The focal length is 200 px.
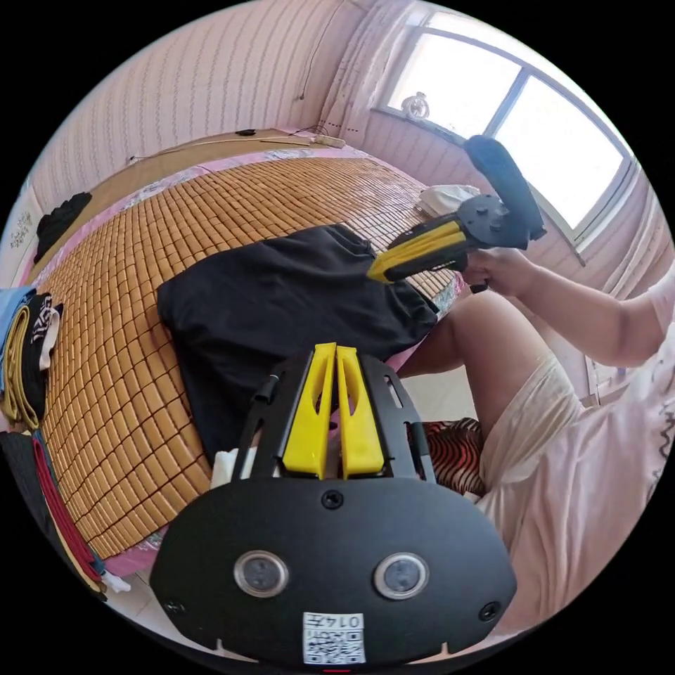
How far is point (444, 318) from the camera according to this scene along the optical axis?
524 millimetres

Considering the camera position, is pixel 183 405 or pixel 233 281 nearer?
pixel 183 405

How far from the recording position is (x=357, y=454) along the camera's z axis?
0.06 metres

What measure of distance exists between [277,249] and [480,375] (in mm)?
525

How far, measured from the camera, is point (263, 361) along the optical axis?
274mm

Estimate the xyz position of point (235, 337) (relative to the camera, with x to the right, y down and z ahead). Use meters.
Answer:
(-0.160, -0.011, 0.276)

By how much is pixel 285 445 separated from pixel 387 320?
31.9 centimetres

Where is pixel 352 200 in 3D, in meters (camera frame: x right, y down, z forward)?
(0.044, -0.502, 0.581)

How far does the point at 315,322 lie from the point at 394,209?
615 mm

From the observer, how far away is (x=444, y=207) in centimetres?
59.7

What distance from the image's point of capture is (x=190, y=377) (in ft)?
0.78

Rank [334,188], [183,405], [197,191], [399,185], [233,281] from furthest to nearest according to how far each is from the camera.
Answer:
[399,185] > [334,188] > [197,191] > [233,281] > [183,405]

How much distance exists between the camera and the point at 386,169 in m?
0.92

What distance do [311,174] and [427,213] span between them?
52.0 centimetres

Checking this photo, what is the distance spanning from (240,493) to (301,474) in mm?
22

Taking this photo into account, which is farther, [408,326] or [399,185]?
[399,185]

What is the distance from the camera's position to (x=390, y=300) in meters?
0.38

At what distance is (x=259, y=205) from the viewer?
1.499ft

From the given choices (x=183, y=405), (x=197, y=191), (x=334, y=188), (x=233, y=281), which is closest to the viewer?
(x=183, y=405)

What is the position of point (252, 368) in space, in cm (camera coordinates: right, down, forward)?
(-12.7, 3.5, 26.6)

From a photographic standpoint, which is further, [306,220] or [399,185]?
[399,185]

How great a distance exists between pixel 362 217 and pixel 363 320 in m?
0.40

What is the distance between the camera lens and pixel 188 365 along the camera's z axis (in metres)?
0.24
